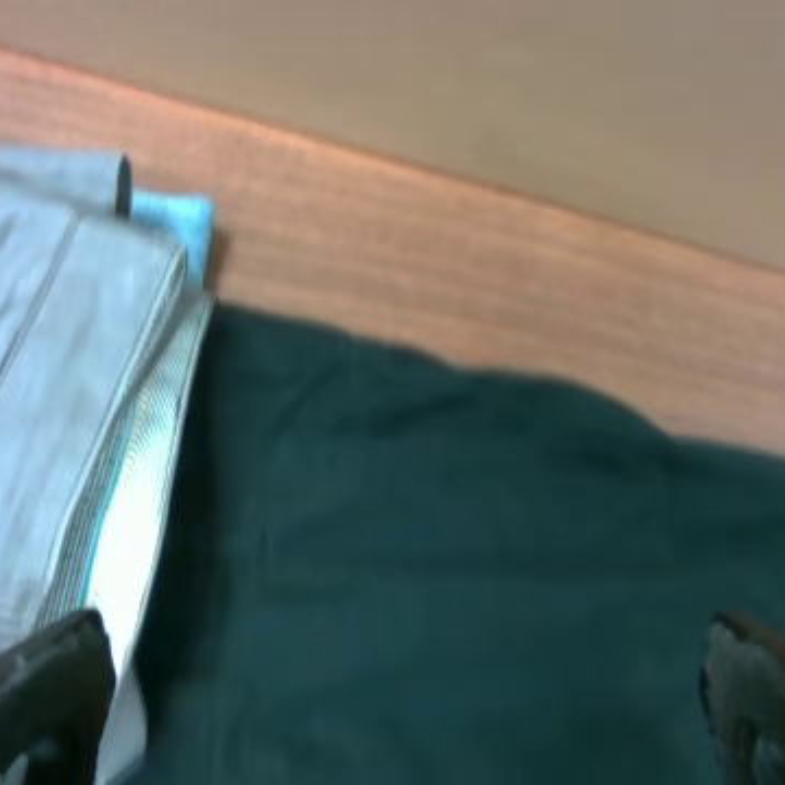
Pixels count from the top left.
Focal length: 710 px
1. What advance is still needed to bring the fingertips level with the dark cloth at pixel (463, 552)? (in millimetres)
About 207 mm, forward only.
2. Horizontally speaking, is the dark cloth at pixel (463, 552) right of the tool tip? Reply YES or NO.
YES.
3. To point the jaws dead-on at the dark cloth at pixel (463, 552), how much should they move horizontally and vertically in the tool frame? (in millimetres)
Shift 25 mm to the right and 150 mm down.
